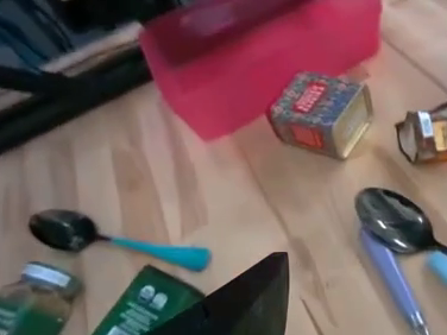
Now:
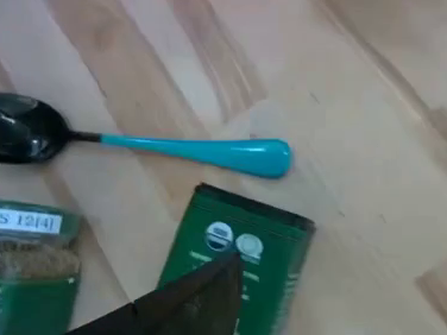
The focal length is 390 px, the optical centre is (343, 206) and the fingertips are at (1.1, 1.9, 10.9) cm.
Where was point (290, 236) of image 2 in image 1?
[183, 295]
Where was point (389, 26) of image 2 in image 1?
[284, 191]
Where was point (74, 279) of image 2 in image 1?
[62, 320]
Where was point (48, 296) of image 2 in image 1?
[43, 325]
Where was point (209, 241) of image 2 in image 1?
[140, 296]
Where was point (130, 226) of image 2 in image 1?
[107, 291]
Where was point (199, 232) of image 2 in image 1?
[136, 290]
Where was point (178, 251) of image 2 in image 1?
[121, 301]
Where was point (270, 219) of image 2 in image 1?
[177, 286]
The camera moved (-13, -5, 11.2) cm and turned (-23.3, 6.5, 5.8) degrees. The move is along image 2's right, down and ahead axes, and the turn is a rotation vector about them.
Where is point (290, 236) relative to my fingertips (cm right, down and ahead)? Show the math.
In image 1: (183, 295)
Lens distortion: small
With the camera's turn undone = (183, 295) rotated by (23.3, -6.5, -5.8) degrees = (134, 153)
Shift in x = 134 - 290 = -156 px
Pixels from centre = 134 - 343 = -209 px
Depth = (focal length * move right - pixels from centre * move ahead) / shift = (390 * (-13) - (-209) * 11.2) / (-156) = (-5070 - (-2340.8)) / (-156) = -2729.2 / (-156) = 17.5 cm
Right of the camera = (x - centre x) * depth / focal length = (290 - 343) * 17.5 / 390 = -2.4 cm
Down from the camera = (y - centre y) * depth / focal length = (236 - 206) * 17.5 / 390 = 1.3 cm
Offset = (right, down, depth) - fingertips = (-2.4, 1.3, 17.5) - (1.1, 1.9, 10.9) = (-3.5, -0.6, 6.6) cm
Between the fingers? no
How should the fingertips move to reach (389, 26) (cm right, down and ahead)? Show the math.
In image 1: (284, 191)
Lens distortion: small
With the camera's turn undone = (284, 191) rotated by (23.3, -6.5, -5.8) degrees = (218, 27)
Shift in x = 218 - 389 = -171 px
Pixels from centre = 218 - 343 = -125 px
Depth = (focal length * move right - pixels from centre * move ahead) / shift = (390 * (-13) - (-125) * 11.2) / (-171) = (-5070 - (-1400)) / (-171) = -3670 / (-171) = 21.5 cm
Right of the camera = (x - centre x) * depth / focal length = (389 - 343) * 21.5 / 390 = 2.5 cm
Down from the camera = (y - centre y) * depth / focal length = (26 - 206) * 21.5 / 390 = -9.9 cm
Offset = (right, down, depth) - fingertips = (2.5, -9.9, 21.5) - (1.1, 1.9, 10.9) = (1.4, -11.8, 10.6) cm
Between the fingers? no
